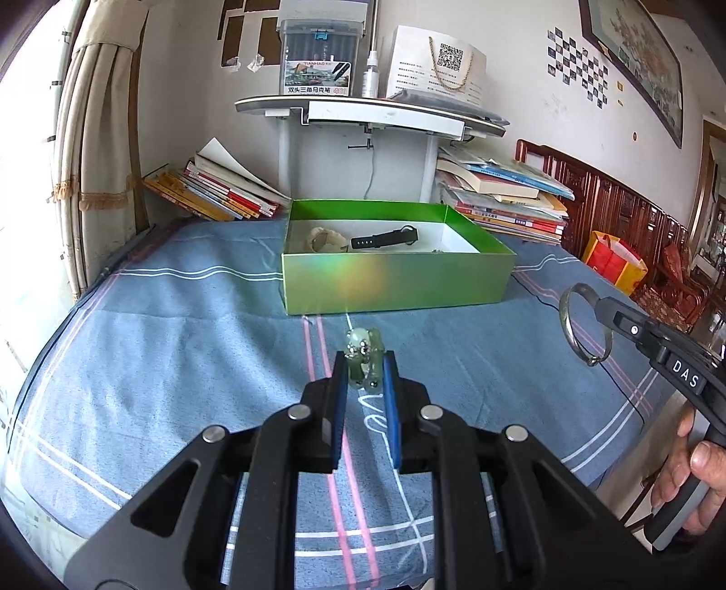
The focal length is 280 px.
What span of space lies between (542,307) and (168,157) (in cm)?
82.7

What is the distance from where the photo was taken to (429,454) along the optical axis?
2.60 inches

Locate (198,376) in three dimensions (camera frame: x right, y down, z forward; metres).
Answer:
(-0.146, 0.079, 0.210)

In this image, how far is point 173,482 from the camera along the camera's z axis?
1.73 inches

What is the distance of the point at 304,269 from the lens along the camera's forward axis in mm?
266

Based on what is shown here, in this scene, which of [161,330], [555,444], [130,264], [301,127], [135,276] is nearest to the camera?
[555,444]

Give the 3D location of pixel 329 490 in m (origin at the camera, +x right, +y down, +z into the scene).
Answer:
(-0.022, 0.131, 0.145)

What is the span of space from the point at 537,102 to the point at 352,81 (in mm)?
644

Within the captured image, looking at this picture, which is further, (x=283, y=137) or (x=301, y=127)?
(x=301, y=127)

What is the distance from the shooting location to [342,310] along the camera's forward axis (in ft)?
0.99

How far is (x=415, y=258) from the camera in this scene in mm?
283

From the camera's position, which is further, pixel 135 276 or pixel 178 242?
pixel 178 242

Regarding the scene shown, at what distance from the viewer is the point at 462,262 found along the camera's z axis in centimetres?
29.7

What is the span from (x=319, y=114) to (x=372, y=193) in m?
0.38

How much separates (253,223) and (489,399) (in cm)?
49.2

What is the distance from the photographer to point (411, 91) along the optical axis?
0.39m

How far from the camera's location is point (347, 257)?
0.27 metres
